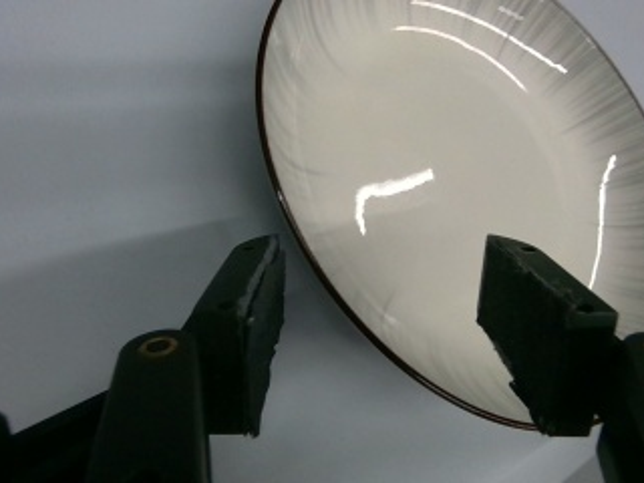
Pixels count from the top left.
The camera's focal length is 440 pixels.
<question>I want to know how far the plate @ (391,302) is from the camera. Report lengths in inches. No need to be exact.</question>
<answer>5 in</answer>
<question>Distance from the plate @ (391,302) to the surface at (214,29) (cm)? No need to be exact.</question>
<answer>11 cm</answer>
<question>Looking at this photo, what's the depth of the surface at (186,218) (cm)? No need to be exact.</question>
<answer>13 cm</answer>
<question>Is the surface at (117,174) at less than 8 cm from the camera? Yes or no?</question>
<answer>no</answer>
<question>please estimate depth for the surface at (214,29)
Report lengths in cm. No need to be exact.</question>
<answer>15 cm</answer>
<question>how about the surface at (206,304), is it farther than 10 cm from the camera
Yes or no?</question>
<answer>no</answer>
